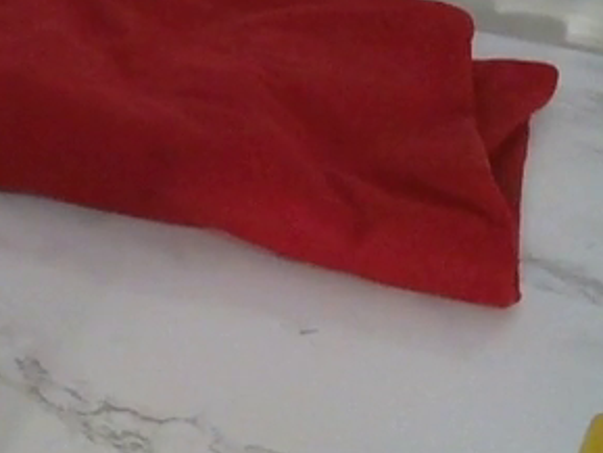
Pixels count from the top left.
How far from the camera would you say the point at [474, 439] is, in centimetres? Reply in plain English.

The camera is separated from the point at [474, 439] by 25.0 cm.

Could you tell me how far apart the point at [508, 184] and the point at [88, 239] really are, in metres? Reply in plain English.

A straight line from the point at [508, 184] to the point at [88, 239] would be 0.172 m long.

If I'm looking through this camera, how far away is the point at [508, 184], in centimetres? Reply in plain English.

Seen from the camera, the point at [508, 184] lies at a depth of 34.8 cm.

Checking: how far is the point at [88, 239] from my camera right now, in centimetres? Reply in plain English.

From where the picture was taken, the point at [88, 239] is about 28.0 cm away.

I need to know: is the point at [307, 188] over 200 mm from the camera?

Yep

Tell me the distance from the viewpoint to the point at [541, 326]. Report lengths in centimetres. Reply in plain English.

In camera coordinates, the point at [541, 326] has a depth of 29.6 cm.

